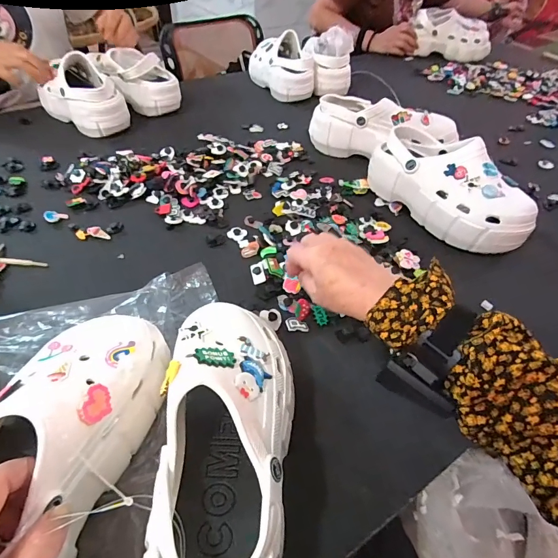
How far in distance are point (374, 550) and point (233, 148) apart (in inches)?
27.40

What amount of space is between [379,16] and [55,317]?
148.3 cm

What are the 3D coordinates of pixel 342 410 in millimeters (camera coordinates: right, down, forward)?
(64, 132, 375)

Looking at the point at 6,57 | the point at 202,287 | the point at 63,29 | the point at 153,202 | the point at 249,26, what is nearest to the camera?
the point at 202,287

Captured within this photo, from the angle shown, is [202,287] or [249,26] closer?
[202,287]

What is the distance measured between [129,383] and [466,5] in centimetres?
186.5

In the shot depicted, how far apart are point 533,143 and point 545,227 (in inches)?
12.71

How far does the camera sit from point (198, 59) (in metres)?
1.642

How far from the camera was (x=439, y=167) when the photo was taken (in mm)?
539

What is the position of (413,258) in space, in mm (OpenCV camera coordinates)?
(182, -28, 503)

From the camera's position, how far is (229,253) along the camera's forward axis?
0.517 m

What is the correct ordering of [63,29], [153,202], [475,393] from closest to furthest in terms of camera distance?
[475,393] < [153,202] < [63,29]

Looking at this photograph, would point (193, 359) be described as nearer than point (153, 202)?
Yes

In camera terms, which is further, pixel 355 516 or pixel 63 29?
pixel 63 29

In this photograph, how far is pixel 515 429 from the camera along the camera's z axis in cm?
26.7

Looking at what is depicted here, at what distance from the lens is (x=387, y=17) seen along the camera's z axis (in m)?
1.350

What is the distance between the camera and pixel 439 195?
53.3 centimetres

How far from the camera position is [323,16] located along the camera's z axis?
126.7 centimetres

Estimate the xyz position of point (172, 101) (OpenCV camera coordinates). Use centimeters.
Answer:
(-23.1, -38.3, 80.0)

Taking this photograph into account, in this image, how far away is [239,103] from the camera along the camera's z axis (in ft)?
2.880

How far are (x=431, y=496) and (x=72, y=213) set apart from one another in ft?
2.730

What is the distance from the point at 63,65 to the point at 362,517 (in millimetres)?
876

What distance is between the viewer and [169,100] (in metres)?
0.793
